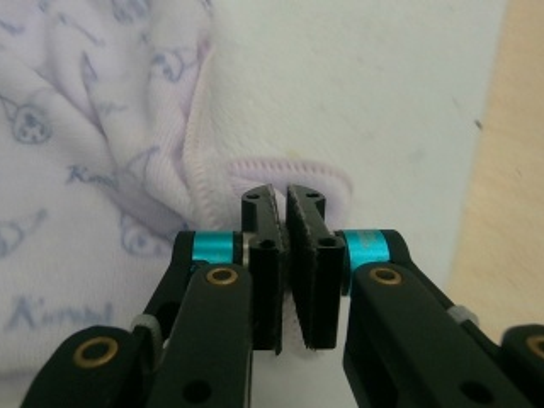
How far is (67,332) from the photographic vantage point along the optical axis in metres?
0.105

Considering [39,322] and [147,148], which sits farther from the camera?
[147,148]

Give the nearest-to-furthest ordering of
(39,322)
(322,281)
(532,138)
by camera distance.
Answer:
(322,281) → (39,322) → (532,138)

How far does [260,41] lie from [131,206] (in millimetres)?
124

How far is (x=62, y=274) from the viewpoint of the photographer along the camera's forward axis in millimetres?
119

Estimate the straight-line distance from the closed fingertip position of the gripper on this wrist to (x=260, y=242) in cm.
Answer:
3.0

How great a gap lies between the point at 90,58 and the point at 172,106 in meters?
0.057

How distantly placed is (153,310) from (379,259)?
0.048 metres

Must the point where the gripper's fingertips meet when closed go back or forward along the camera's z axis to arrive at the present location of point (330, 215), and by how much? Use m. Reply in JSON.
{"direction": "forward", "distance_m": 0.031}

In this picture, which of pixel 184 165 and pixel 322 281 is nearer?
pixel 322 281

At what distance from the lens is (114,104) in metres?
0.146

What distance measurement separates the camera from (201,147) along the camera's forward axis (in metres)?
0.143

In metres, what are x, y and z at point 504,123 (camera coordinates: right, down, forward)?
(0.113, -0.040, 0.190)

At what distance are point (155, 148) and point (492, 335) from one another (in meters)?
0.140

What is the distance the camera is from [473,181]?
171 millimetres

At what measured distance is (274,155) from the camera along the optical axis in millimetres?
167

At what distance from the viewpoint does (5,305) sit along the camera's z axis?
0.355 ft

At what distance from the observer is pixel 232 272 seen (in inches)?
2.80

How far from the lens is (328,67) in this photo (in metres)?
0.197

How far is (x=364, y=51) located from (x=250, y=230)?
0.483 ft

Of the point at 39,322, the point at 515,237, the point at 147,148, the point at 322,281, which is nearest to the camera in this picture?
the point at 322,281

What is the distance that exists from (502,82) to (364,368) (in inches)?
7.60

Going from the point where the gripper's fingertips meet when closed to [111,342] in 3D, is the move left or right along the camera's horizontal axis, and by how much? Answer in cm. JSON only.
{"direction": "left", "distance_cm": 2.4}

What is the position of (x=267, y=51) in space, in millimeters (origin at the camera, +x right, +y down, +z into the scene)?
(-3, -83, 201)

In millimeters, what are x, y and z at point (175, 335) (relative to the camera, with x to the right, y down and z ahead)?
(-14, 20, 54)

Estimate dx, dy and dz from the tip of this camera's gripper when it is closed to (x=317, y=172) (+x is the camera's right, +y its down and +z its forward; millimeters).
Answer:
(19, -20, 46)

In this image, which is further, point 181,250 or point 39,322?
point 39,322
